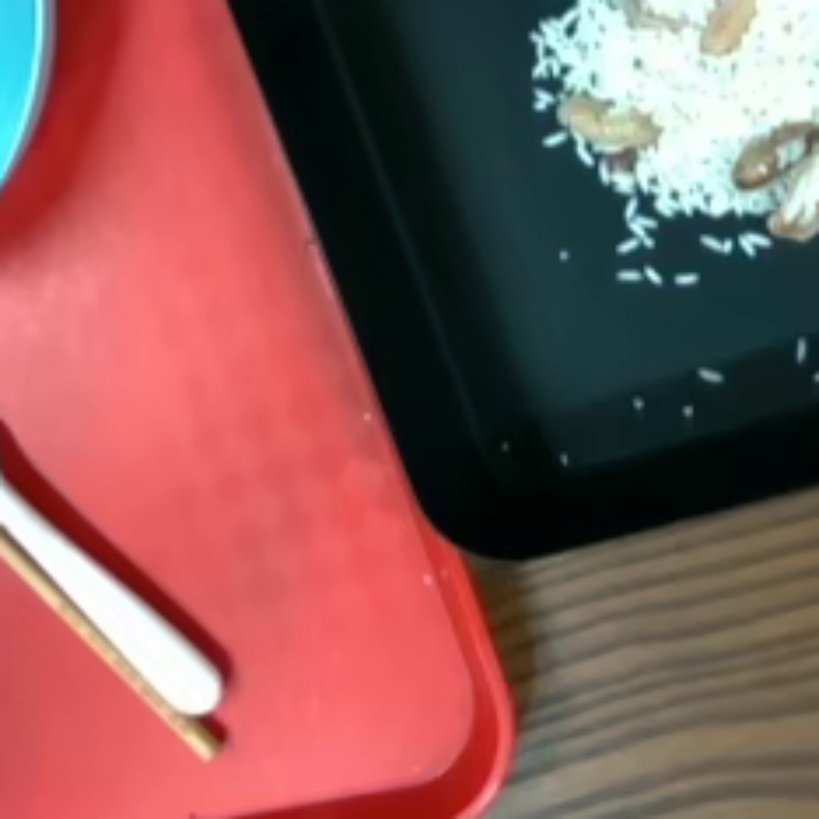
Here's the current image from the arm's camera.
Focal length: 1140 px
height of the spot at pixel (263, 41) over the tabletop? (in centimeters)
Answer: approximately 3.0 cm
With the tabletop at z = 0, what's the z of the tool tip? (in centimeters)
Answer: approximately 23.4 cm
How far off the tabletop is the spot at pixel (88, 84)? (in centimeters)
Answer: approximately 0.0 cm
